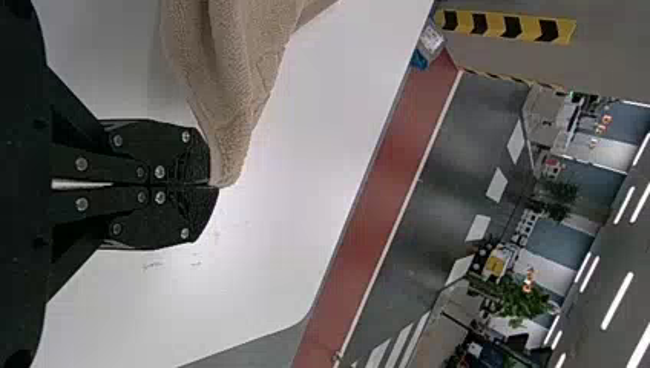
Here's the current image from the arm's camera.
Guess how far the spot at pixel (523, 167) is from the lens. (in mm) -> 9002
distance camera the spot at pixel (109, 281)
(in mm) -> 280
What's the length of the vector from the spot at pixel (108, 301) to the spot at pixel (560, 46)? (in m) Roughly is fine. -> 2.34
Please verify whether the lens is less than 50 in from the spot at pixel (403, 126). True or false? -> false
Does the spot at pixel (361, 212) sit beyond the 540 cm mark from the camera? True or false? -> false
